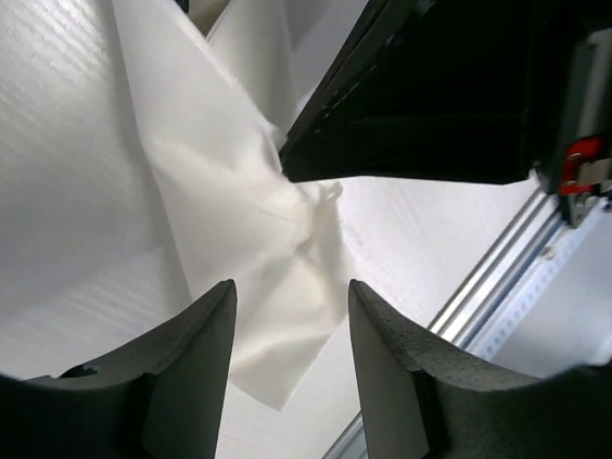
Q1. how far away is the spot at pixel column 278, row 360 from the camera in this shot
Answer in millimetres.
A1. Looks like 220 mm.

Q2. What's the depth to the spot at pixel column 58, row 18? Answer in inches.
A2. Depth: 4.8 in.

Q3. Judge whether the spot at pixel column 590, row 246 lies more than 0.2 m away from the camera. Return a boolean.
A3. true

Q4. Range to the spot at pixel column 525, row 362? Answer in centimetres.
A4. Close to 50.4 cm.

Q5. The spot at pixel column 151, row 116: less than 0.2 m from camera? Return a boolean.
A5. true

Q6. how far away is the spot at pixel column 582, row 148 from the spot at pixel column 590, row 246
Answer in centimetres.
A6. The distance is about 43.1 cm.

